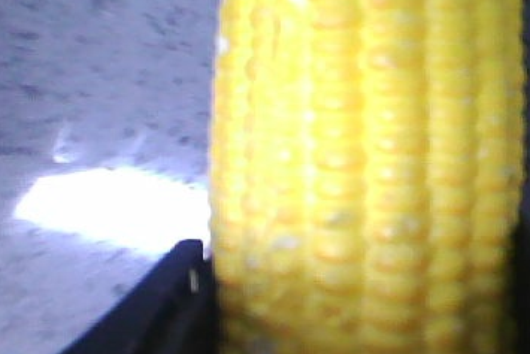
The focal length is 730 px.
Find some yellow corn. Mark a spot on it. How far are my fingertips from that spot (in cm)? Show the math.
Where the fingertips would meet: at (363, 288), depth: about 11.7 cm
Yellow corn: at (368, 153), depth: about 8.6 cm
Forward = object depth - fingertip depth = 8.6 - 11.7 = -3.1 cm
Right of the fingertips: about 0.0 cm
Down from the fingertips: about -2.4 cm
Distance = sqrt(forward^2 + right^2 + down^2) = sqrt((-3.1)^2 + 0.0^2 + (-2.4)^2) = 3.9 cm
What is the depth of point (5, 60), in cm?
17.8
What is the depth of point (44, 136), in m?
0.18
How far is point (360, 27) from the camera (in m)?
0.09
